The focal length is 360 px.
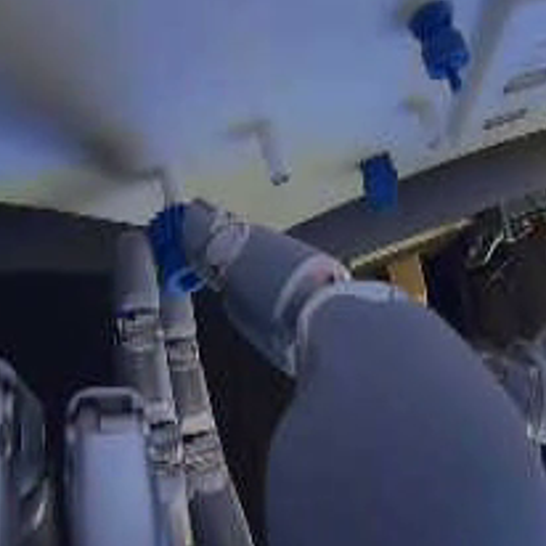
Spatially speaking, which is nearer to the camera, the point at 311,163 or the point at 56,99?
the point at 56,99

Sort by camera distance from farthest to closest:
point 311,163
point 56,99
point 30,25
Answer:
point 311,163 → point 56,99 → point 30,25

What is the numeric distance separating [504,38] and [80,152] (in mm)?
147

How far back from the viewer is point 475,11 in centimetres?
10.2

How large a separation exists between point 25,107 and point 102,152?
0.116 feet

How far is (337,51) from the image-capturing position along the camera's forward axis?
0.111 metres

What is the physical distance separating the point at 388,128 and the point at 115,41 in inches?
5.42

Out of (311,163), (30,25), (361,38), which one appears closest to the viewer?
(30,25)

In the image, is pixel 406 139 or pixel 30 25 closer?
pixel 30 25

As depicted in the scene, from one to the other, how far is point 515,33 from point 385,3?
0.053m

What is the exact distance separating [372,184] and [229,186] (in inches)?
3.25

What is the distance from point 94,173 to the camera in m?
0.122

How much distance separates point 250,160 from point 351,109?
1.89 inches

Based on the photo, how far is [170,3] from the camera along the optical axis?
74mm

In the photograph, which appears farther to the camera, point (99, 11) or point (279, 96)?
point (279, 96)

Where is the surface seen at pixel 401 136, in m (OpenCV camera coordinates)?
(0.070, -0.062, 0.189)

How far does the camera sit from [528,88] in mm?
146

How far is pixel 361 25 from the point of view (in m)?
0.101

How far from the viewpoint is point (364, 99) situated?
14.4 centimetres

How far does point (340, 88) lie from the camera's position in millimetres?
132

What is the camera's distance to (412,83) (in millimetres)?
141

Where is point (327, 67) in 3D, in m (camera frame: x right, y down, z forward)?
(0.018, -0.057, 0.118)

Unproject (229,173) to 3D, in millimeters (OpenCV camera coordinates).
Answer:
(-20, -38, 170)
